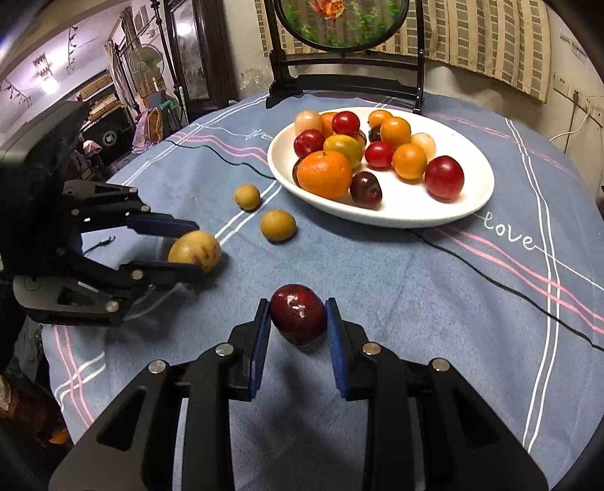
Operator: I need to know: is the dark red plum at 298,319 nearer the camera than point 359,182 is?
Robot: yes
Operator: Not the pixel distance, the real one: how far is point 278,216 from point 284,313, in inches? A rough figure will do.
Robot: 4 inches
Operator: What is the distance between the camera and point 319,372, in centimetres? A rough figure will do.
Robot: 12 centimetres
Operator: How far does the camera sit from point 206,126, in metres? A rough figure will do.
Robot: 0.42 metres
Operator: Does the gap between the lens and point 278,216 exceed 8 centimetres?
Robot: yes
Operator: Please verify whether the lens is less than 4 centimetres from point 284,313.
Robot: no
